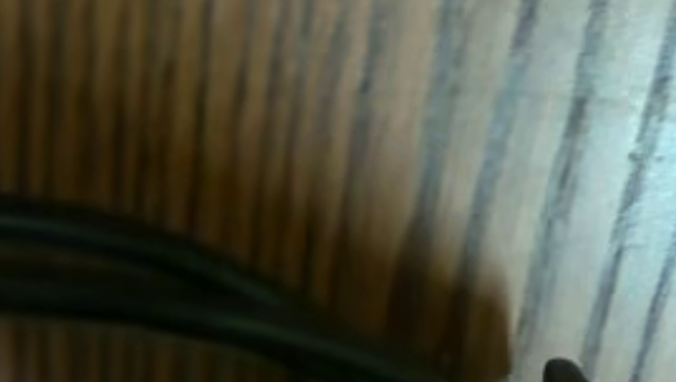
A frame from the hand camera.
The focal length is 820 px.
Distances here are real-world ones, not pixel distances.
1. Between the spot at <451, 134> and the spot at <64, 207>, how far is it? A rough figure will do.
4 cm.
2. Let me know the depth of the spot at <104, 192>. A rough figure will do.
9 cm.
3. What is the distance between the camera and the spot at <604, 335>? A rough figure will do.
10 cm.
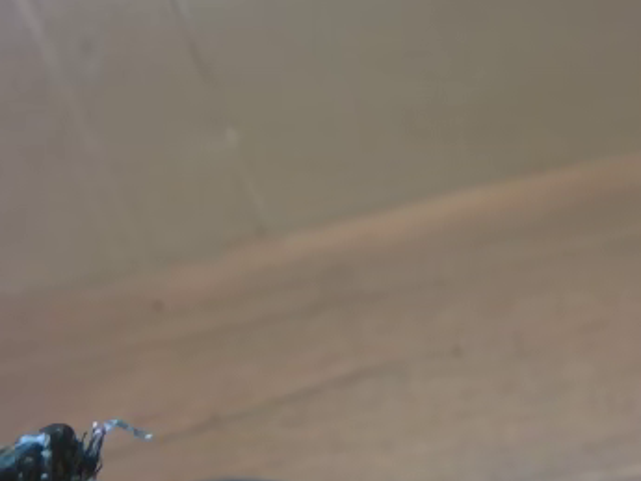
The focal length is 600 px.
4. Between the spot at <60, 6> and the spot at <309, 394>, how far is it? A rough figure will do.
43 cm.
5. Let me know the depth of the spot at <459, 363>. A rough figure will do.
38 cm.
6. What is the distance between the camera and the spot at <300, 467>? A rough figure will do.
35 cm.
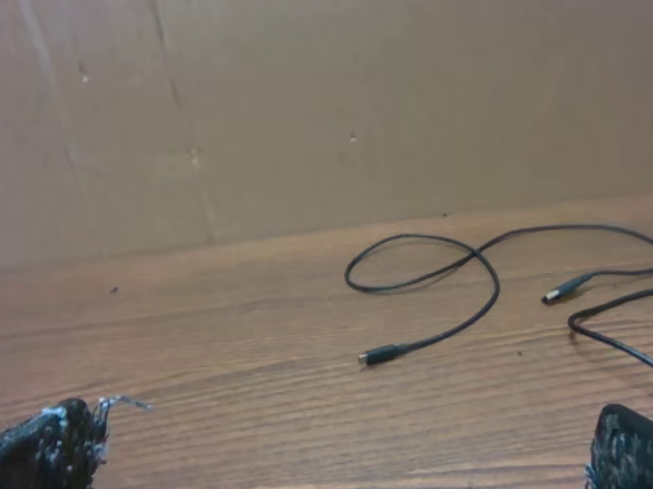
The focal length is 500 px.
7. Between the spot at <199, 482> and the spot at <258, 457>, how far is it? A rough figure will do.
4 cm.
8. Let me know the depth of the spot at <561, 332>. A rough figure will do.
39 cm.
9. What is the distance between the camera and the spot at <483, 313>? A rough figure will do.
43 cm.
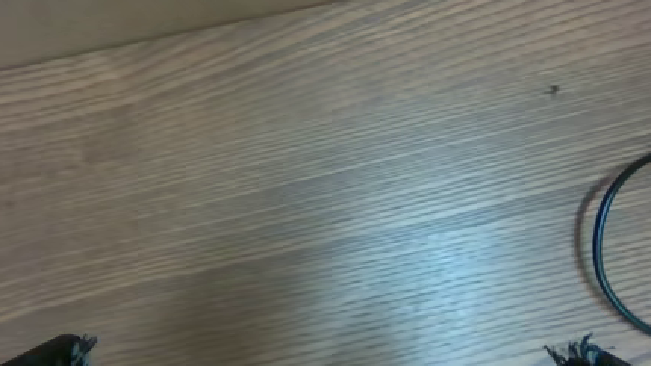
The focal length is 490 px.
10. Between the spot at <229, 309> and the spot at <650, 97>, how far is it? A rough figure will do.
31 cm.
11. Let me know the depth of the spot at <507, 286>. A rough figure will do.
29 cm.
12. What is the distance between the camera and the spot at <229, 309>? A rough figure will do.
30 cm.
